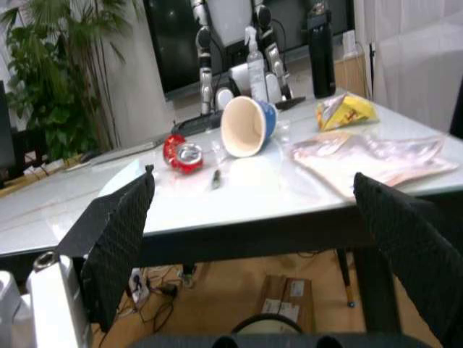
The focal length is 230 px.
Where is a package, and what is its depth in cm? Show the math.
Position in the image: (285, 296)
Edge pixels: (259, 299), (312, 307)
Span in the image = sqrt((312 - 259)**2 + (307 - 299)**2) = 54 px
Real span ~ 21.9 cm
Depth = focal length * real span / span in the image = 230 * 21.9 / 54 = 93.3 cm
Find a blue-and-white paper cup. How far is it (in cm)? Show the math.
Position in the image: (248, 125)
Edge pixels: (221, 121), (271, 135)
Span in the image = sqrt((271 - 221)**2 + (135 - 121)**2) = 52 px
Real span ~ 9.9 cm
Depth = focal length * real span / span in the image = 230 * 9.9 / 52 = 43.8 cm
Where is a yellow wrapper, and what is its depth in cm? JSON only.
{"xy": [340, 112], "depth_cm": 41.5}
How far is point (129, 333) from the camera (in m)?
1.332
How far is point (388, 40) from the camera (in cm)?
159.2
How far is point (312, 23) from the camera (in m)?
0.729
